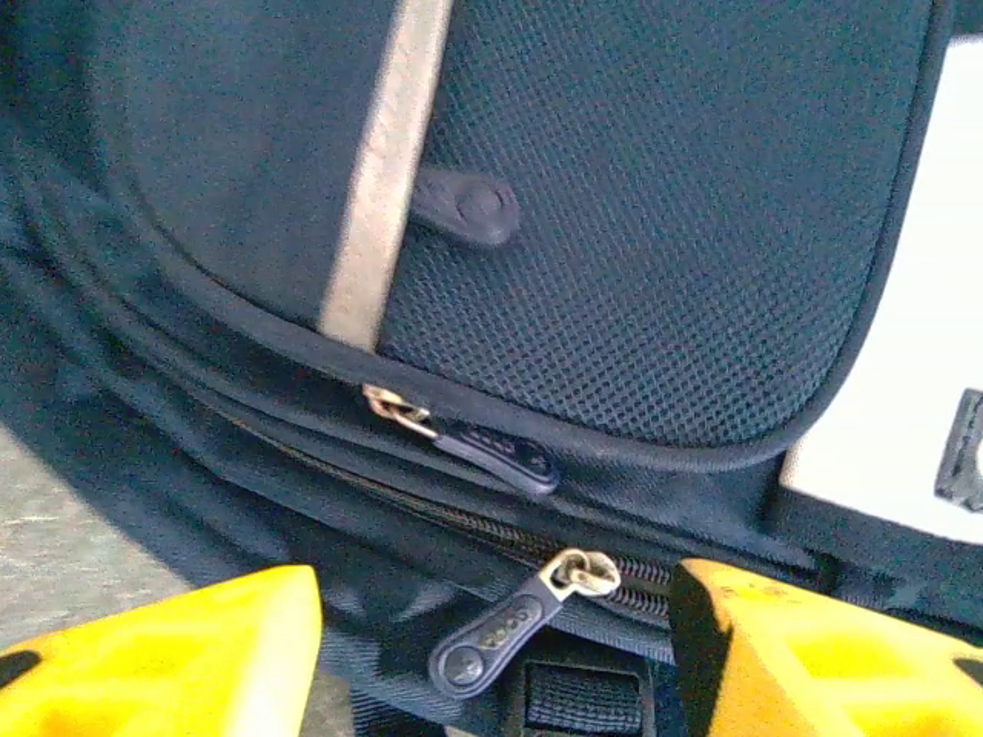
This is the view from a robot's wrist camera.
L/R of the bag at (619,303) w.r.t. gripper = right
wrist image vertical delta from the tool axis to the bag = up by 0.03 metres
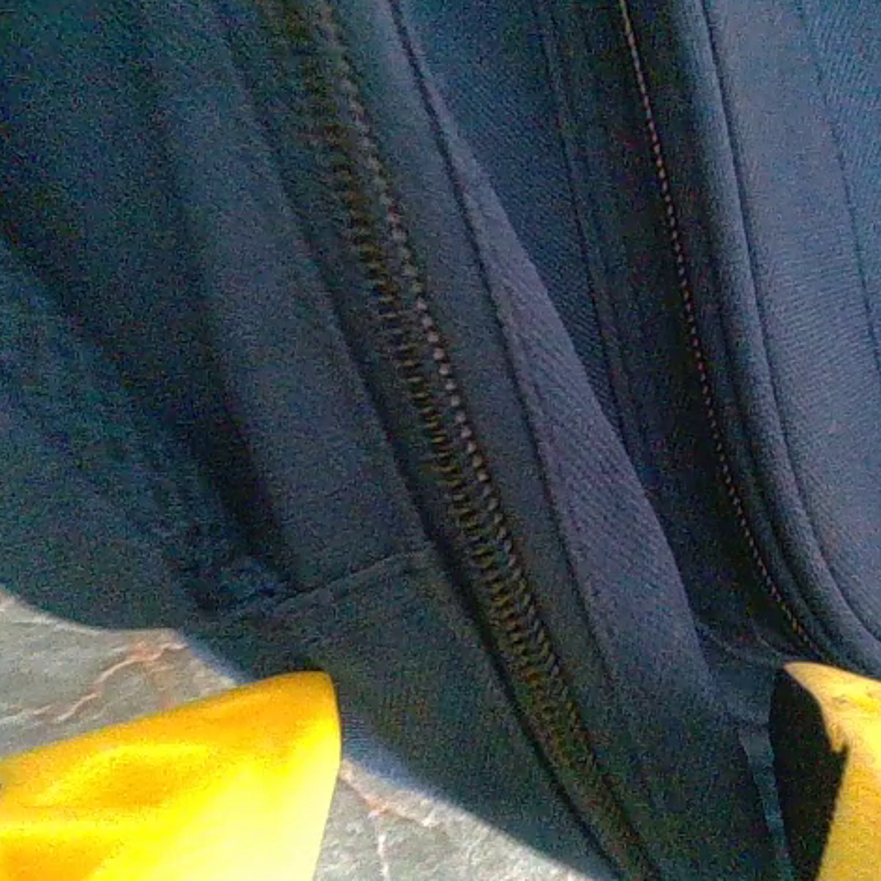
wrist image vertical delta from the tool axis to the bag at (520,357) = up by 0.05 metres
